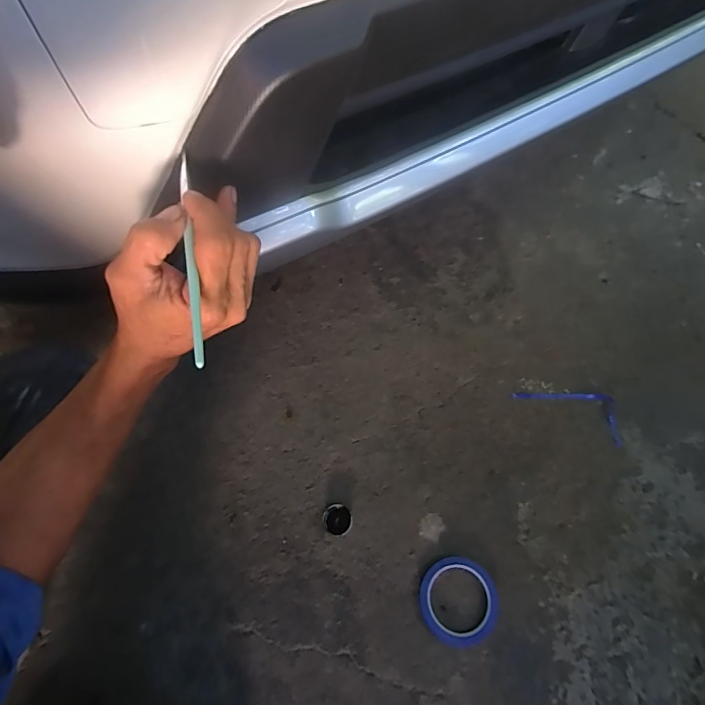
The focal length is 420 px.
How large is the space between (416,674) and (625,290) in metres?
0.706

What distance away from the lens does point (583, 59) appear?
479mm

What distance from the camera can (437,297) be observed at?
2.518 feet

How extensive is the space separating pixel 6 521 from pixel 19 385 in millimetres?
248

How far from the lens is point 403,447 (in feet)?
2.142

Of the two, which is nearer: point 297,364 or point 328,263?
point 297,364

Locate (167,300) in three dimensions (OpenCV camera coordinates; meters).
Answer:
(-0.114, -0.032, 0.262)

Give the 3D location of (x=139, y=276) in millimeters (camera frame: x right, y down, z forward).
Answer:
(-129, -46, 257)

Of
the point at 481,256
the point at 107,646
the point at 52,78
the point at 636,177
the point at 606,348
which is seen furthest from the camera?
the point at 636,177

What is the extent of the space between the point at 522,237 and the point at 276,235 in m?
0.613

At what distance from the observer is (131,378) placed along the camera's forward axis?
30.1 centimetres

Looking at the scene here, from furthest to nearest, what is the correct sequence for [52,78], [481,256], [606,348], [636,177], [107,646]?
[636,177]
[481,256]
[606,348]
[107,646]
[52,78]

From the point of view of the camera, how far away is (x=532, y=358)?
2.360 ft

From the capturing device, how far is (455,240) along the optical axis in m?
0.818

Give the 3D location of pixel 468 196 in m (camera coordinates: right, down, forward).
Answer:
(0.233, -0.314, 0.855)

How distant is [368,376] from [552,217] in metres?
0.511

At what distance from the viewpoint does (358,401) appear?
0.681m

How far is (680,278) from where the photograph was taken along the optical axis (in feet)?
2.589

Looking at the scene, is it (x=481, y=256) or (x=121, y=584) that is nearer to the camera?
(x=121, y=584)

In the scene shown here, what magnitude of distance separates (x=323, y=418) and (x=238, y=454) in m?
0.138

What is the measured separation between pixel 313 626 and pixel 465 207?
759 millimetres

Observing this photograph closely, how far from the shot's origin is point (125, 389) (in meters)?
0.304
